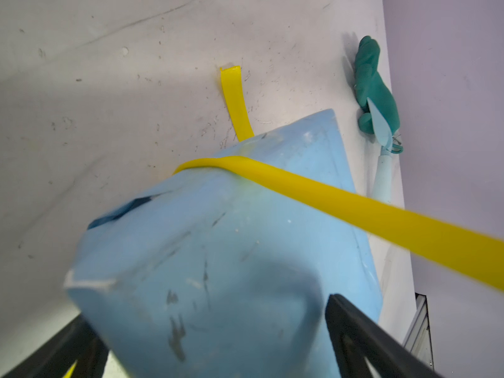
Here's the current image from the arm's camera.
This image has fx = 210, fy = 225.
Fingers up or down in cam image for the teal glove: up
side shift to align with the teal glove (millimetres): right 207
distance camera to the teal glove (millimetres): 303
